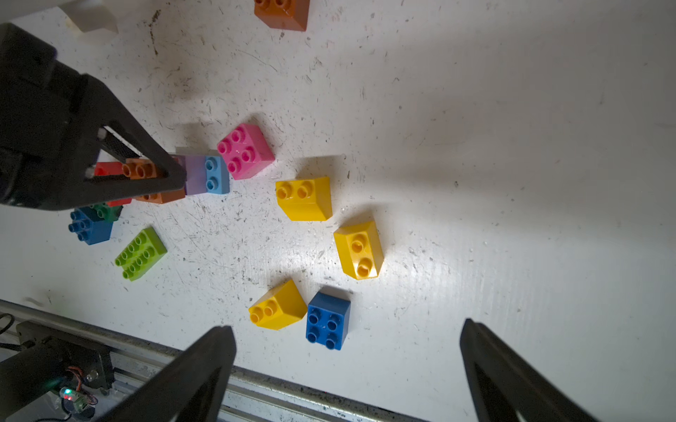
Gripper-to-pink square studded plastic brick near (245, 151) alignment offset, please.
77 millimeters left, then 42 millimeters up

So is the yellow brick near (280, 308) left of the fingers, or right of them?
Left

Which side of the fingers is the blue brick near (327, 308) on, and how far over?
13 millimeters left

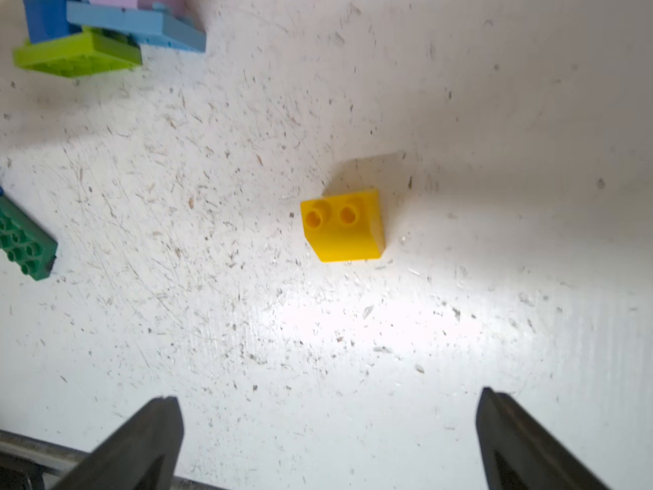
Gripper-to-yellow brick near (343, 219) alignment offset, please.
8 millimeters right, then 24 millimeters up

